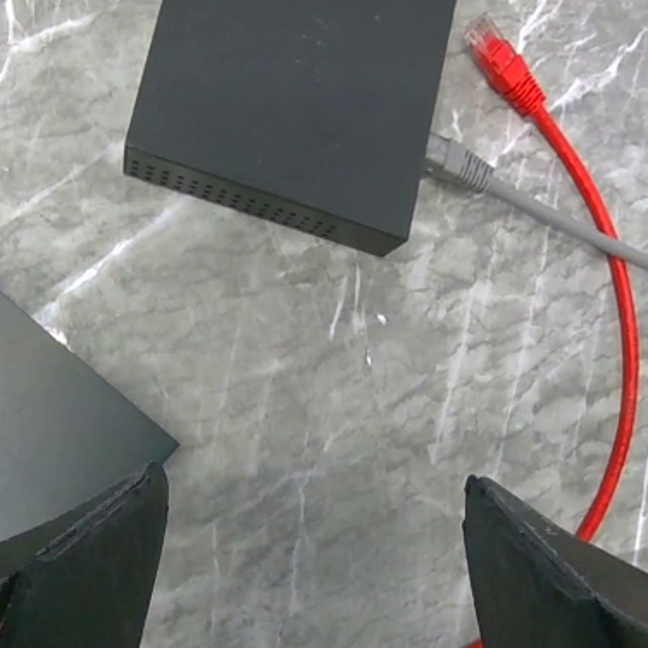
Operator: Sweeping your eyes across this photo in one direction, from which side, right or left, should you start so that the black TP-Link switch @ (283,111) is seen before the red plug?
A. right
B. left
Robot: B.
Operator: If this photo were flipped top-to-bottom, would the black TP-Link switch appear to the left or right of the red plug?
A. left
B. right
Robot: A.
